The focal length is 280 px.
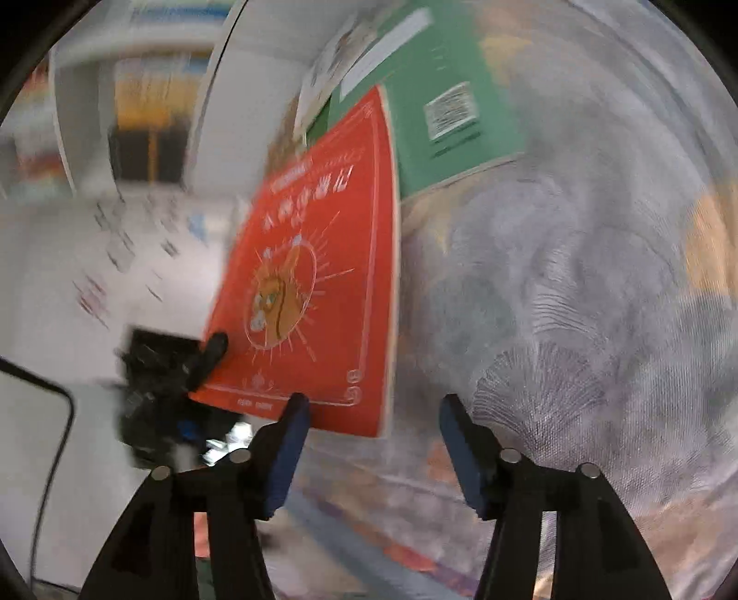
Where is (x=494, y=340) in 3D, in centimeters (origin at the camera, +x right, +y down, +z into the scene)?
(4.9, 0.5, 10.6)

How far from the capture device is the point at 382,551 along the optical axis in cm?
16.6

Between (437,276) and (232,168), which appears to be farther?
(232,168)

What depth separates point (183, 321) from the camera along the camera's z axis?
146.6 cm

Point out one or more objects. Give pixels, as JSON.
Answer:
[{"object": "red book", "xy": [313, 276]}]

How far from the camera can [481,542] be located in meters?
0.102

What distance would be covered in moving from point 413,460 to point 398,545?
0.075m

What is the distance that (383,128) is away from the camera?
0.145m

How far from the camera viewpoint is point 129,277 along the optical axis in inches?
49.84

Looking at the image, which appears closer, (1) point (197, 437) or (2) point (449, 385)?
(2) point (449, 385)

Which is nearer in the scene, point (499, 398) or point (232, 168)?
point (499, 398)

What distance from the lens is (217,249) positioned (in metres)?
1.646

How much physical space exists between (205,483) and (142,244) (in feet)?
6.540

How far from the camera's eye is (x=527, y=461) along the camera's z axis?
0.224 ft

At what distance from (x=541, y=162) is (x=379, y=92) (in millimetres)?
137

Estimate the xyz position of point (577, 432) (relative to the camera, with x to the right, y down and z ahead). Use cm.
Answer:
(7.1, 3.7, 7.5)

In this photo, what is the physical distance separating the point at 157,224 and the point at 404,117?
6.580ft

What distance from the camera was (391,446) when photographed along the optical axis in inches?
6.28
